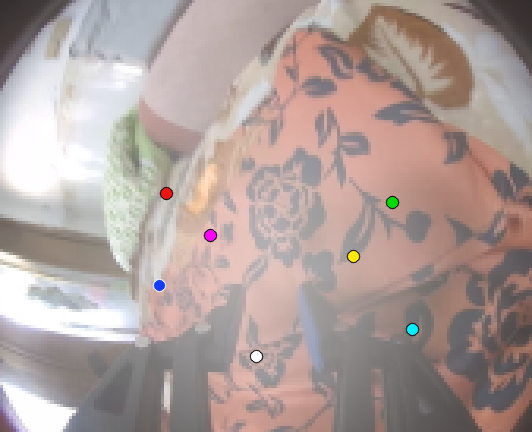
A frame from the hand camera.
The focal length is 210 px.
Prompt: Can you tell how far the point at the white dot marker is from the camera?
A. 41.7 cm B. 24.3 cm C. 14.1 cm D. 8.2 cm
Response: C. 14.1 cm

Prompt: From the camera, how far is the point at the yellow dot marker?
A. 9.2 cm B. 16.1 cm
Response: A. 9.2 cm

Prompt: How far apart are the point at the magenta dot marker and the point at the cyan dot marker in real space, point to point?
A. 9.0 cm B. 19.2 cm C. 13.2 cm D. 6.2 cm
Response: B. 19.2 cm

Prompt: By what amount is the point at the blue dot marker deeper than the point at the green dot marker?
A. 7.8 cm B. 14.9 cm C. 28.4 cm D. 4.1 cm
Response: C. 28.4 cm

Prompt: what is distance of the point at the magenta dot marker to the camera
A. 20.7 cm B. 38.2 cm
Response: A. 20.7 cm

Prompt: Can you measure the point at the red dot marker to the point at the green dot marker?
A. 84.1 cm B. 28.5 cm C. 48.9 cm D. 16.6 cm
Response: C. 48.9 cm

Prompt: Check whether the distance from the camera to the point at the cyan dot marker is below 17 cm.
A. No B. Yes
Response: B. Yes

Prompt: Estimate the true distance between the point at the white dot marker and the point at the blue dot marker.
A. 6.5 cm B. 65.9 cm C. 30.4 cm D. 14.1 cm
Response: C. 30.4 cm

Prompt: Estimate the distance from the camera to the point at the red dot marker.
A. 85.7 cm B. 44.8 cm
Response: B. 44.8 cm

